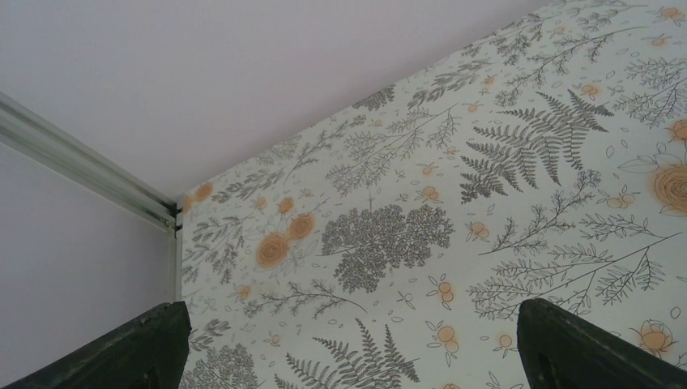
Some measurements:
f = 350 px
Q1. Is the floral cloth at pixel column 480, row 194 left or right of the gripper, and by how much?
A1. 4.7 inches right

Q2. How much more must the gripper move forward for its fingers to be level with the floral cloth?
A2. approx. 8.7 inches

